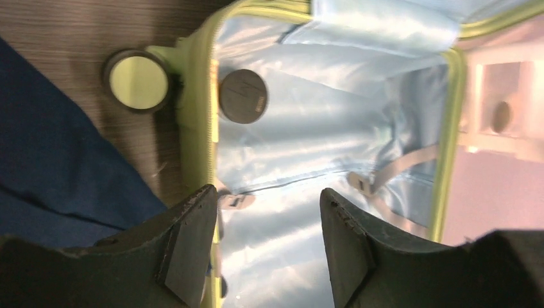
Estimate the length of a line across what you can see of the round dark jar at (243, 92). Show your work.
True span ≈ 6.0 cm
Endpoints: (243, 69), (243, 123)
Span in the image = 123 - 69 = 54 px
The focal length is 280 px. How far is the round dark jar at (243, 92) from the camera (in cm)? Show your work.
Depth = focal length * true span / span in the image = 280 * 6.0 / 54 = 31.1 cm
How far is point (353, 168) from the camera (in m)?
0.477
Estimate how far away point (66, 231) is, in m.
0.170
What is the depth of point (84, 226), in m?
0.175
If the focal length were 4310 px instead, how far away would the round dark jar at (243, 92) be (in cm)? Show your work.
Depth = focal length * true span / span in the image = 4310 * 6.0 / 54 = 478.9 cm
